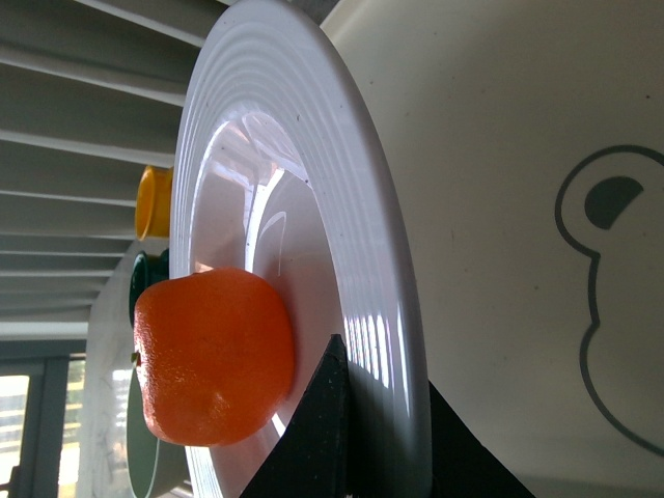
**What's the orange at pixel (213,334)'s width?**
Best guess: 6 cm.

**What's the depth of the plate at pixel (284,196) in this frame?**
Its depth is about 17 cm.

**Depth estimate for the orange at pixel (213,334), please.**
15 cm from the camera.

